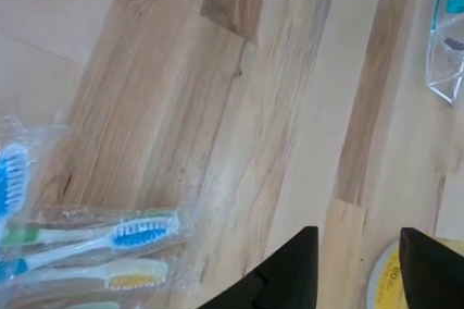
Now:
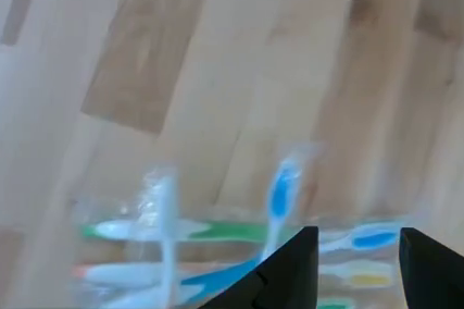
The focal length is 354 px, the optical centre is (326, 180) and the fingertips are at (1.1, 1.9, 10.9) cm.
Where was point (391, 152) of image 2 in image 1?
[169, 142]
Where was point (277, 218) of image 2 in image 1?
out of view
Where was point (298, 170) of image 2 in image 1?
[29, 158]
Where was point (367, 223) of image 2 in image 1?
[135, 218]
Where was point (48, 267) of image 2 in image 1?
out of view
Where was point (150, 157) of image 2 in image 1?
out of view
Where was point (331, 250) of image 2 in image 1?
[88, 250]
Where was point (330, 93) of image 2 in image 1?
[94, 67]
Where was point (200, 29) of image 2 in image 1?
out of view
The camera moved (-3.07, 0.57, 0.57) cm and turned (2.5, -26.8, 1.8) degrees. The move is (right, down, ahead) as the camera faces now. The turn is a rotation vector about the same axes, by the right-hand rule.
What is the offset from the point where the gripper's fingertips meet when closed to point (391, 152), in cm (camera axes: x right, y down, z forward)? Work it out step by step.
Match in image 1: (169, 142)
Lens distortion: small
Without the rotation = (169, 142) rotated by (-2.5, 26.8, -1.8) degrees = (343, 162)
Shift in x = 343 − 391 = -48 px
Pixels from centre = 343 − 326 = 17 px
Depth = (focal length × move right − pixels from centre × move ahead) / shift = (354 × (-3.07) − 17 × 0.57) / (-48) = (-1086.78 − 9.69) / (-48) = -1096.47 / (-48) = 22.8 cm
Right of the camera = (x − centre x) × depth / focal length = (391 − 326) × 22.8 / 354 = 4.2 cm
Down from the camera = (y − centre y) × depth / focal length = (152 − 180) × 22.8 / 354 = -1.8 cm
From the fingertips = (right, down, depth) − fingertips = (4.2, -1.8, 22.8) − (1.1, 1.9, 10.9) = (3.1, -3.7, 11.9) cm
Is that point where the fingertips would close? no
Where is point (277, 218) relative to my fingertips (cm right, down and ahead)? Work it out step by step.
Match in image 1: out of view, so can't triangulate
Estimated depth ≈ 17.9 cm
Right of the camera = (x − centre x) × depth / focal length = (277 − 326) × 17.9 / 354 = -2.5 cm
Down from the camera = (y − centre y) × depth / focal length = (218 − 180) × 17.9 / 354 = 1.9 cm
From the fingertips = (right, down, depth) − fingertips = (-2.5, 1.9, 17.9) − (1.1, 1.9, 10.9) = (-3.6, 0.0, 7.0) cm
Is that point where the fingertips would close? no
